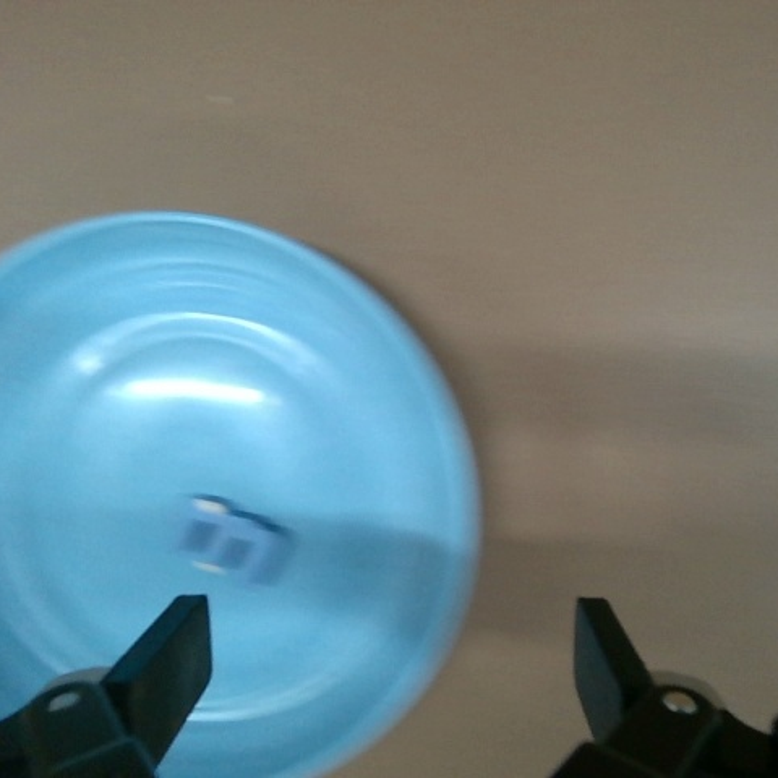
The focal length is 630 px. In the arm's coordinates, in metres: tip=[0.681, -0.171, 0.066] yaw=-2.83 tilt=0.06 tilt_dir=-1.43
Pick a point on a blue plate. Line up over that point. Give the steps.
Blue plate: at (101, 326)
Where the gripper would land: (400, 570)
Gap right in the picture ≈ -0.104 m
Gap up in the picture ≈ 0.088 m
Picture right, in the arm's axes = (cos(yaw), sin(yaw)) = (cos(-2.83), sin(-2.83)) = (-0.952, -0.307)
Picture up, in the arm's axes = (-sin(yaw), cos(yaw)) = (0.307, -0.952)
Move = gap right × picture right + gap up × picture up = -0.104 × (-0.952, -0.307) + 0.088 × (0.307, -0.952) = (0.126, -0.052) m
Target = tip + move = (0.681, -0.171) + (0.126, -0.052) = (0.807, -0.223) m
Length of the move = √(0.126² + (-0.052)²) = 0.136 m
Lined up before the move (within 0.02 m)? 0.136 ≥ 0.02, so no
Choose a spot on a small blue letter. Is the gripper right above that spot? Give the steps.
Small blue letter: at (234, 538)
Where the gripper would land: (400, 570)
Gap right in the picture ≈ -0.059 m
Gap up in the picture ≈ 0.012 m
Picture right, in the arm's axes = (cos(yaw), sin(yaw)) = (cos(-2.83), sin(-2.83)) = (-0.952, -0.307)
Picture up, in the arm's axes = (-sin(yaw), cos(yaw)) = (0.307, -0.952)
Move = gap right × picture right + gap up × picture up = -0.059 × (-0.952, -0.307) + 0.012 × (0.307, -0.952) = (0.060, 0.007) m
Target = tip + move = (0.681, -0.171) + (0.060, 0.007) = (0.741, -0.164) m
Length of the move = √(0.060² + 0.007²) = 0.060 m
Lined up (within 0.02 m)? 0.060 ≥ 0.02, so no
